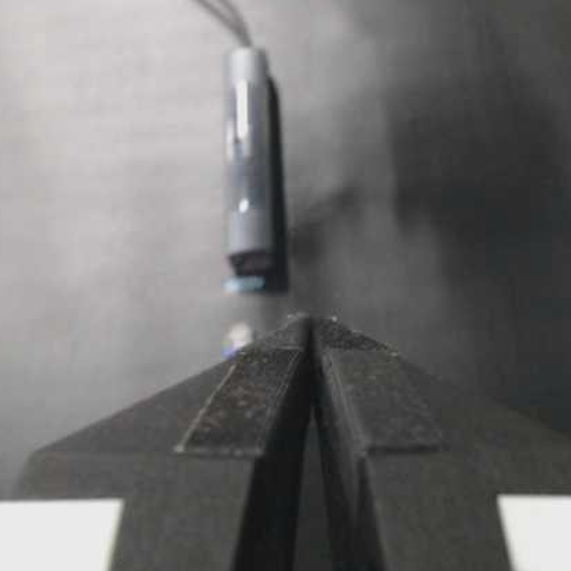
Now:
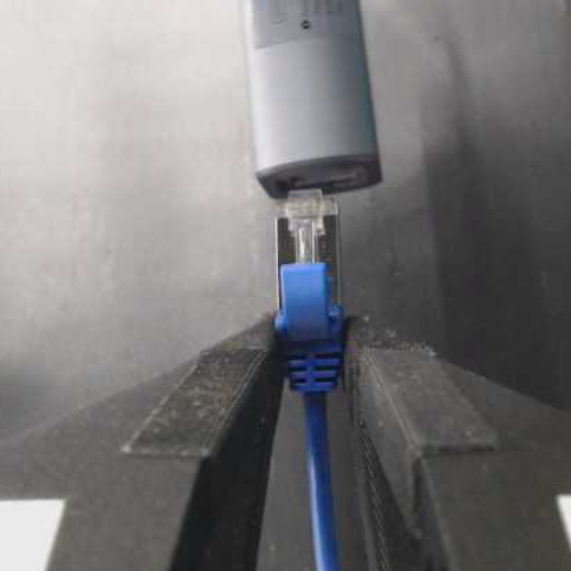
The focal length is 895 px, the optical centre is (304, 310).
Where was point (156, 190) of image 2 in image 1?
[163, 205]
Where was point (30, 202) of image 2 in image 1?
[86, 209]
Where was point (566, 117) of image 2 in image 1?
[406, 173]
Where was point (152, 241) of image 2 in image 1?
[159, 232]
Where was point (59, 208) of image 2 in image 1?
[104, 213]
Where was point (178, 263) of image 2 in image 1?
[175, 244]
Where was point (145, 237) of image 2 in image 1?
[155, 230]
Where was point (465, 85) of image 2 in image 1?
[350, 155]
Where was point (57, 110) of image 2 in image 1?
[105, 160]
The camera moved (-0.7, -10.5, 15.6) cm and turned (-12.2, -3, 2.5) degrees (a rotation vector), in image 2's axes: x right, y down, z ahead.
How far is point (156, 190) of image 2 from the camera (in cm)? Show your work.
Match in image 1: (163, 205)
Lens distortion: small
Corrected for the turn = (163, 205) rotated by (12.2, 3, -2.5) degrees = (196, 11)
Parallax in y = 11 - 190 = -179 px
Pixels from centre = 11 - 310 = -299 px
Depth = (focal length * move down - pixels from centre * move ahead) / parallax = (895 * (-10.5) - (-299) * 15.6) / (-179) = (-9397.5 - (-4664.4)) / (-179) = -4733.1 / (-179) = 26.4 cm
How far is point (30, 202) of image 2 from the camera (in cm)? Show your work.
Match in image 1: (86, 209)
Lens distortion: small
Corrected for the turn = (86, 209) rotated by (12.2, 3, -2.5) degrees = (118, 20)
Parallax in y = 20 - 202 = -182 px
Pixels from centre = 20 - 310 = -290 px
Depth = (focal length * move down - pixels from centre * move ahead) / parallax = (895 * (-10.5) - (-290) * 15.6) / (-182) = (-9397.5 - (-4524)) / (-182) = -4873.5 / (-182) = 26.8 cm
